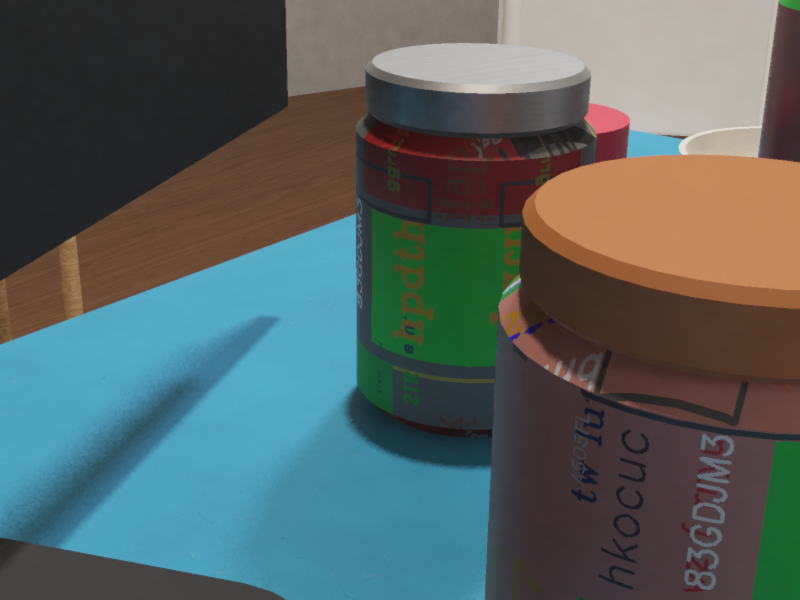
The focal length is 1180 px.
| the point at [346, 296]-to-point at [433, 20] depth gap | 414.8 centimeters. |
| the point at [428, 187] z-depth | 32.9 centimeters. |
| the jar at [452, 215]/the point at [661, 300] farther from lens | The jar at [452, 215]. |
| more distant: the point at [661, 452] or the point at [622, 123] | The point at [622, 123]. |
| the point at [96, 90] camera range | 29.3 centimeters. |
